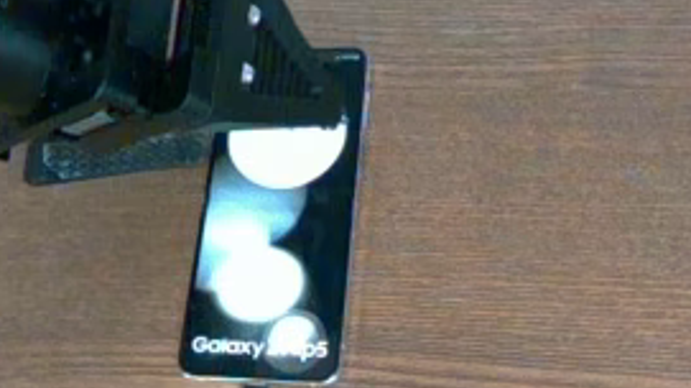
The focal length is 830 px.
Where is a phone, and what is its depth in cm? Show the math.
Location: (263, 322)
Edge pixels: (204, 206), (354, 221)
Size in the image = sqrt((354 - 204)^2 + (221 - 206)^2) = 151 px
True size: about 7.0 cm
Depth = focal length * true size / size in the image = 830 * 7.0 / 151 = 38.5 cm
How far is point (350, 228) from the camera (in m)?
0.369
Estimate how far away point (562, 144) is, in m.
0.375
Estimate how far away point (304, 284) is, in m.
0.361
